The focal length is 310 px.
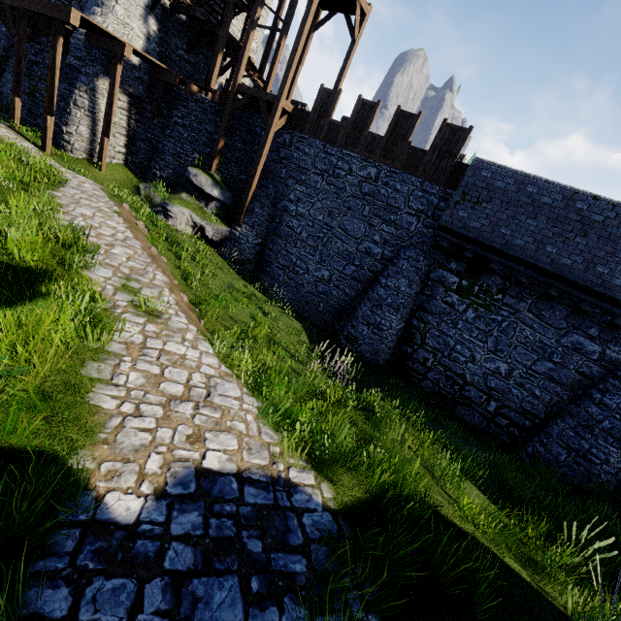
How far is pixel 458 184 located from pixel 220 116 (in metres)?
12.7

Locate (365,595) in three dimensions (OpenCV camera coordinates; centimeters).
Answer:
(51, 265, 289)

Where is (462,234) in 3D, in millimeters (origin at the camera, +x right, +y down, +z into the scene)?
(5704, -2861, 11664)

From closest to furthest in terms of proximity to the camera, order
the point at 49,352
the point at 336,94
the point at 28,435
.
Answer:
the point at 28,435
the point at 49,352
the point at 336,94

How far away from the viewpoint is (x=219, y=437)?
3.99m

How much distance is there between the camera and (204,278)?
10.8 m

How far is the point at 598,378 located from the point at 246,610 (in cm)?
1305

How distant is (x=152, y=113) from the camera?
698 inches

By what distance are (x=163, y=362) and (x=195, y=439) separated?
156 centimetres

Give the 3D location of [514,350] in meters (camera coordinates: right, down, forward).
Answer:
(7.68, 1.51, 11.67)

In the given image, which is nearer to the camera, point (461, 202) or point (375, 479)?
point (375, 479)

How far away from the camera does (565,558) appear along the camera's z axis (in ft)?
15.9

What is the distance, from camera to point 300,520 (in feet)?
11.3

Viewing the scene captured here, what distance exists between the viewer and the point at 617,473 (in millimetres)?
9398

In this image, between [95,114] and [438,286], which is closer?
[438,286]

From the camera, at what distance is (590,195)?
980 centimetres

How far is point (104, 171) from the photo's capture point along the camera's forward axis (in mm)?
16766

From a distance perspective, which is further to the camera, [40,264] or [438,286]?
[438,286]

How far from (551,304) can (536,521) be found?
8.24m

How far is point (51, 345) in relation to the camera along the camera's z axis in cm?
377

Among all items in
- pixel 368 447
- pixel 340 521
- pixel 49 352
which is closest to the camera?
pixel 340 521

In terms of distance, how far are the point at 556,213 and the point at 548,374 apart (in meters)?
5.59

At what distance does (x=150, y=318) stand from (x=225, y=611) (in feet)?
14.9
